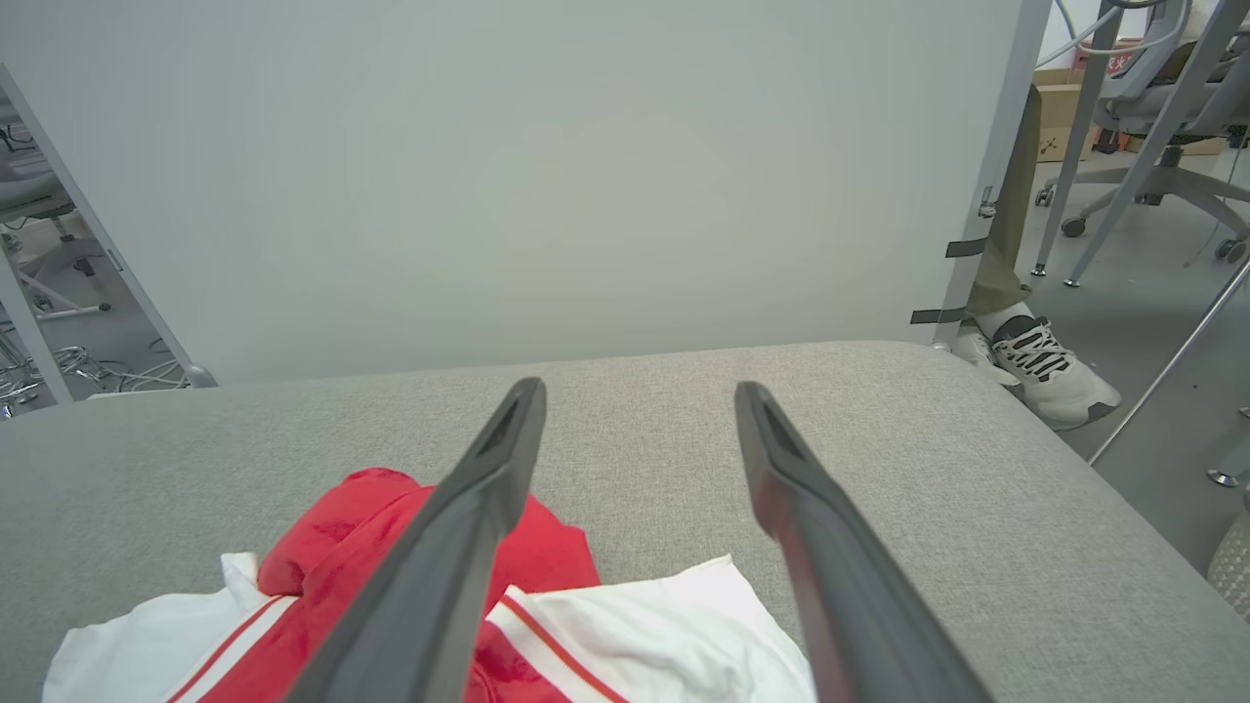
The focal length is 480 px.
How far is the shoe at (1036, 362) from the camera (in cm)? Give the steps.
Actual size ≈ 19.3 cm
Edges: (1002, 327), (1093, 420)
Apparent size = √((1093 − 1002)² + (420 − 327)²) = 130 px
Depth = focal length × actual size ÷ apparent size = 480 × 19.3 ÷ 130 = 71.3 cm
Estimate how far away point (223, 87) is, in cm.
54.6
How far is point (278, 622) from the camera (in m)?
0.229
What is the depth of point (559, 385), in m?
0.440
